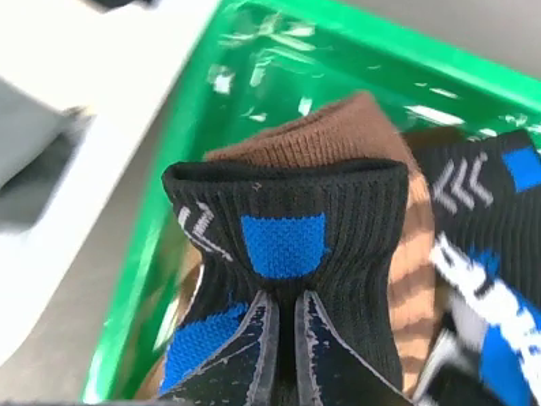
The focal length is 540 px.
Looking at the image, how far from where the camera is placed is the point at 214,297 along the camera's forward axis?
5.69 inches

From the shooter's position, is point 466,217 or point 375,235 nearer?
point 375,235

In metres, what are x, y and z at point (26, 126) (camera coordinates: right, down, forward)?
(-0.096, -0.030, 0.217)

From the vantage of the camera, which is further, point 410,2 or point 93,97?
point 410,2

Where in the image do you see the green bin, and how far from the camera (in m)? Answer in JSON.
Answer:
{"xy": [277, 48], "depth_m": 0.250}

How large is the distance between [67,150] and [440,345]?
172 mm

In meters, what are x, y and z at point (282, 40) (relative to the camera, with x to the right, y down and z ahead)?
(0.006, -0.071, 0.236)

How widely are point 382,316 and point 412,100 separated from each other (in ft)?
0.461

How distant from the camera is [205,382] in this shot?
8.4 centimetres

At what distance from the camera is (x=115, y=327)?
0.711 feet

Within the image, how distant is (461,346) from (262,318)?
0.120m

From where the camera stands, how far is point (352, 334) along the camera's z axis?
0.135 m

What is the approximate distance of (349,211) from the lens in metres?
0.129

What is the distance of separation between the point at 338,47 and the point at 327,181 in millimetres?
110

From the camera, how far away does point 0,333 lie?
177 millimetres

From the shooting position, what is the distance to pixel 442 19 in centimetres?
25.2

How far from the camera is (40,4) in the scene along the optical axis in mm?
202

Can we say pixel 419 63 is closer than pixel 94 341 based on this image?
Yes
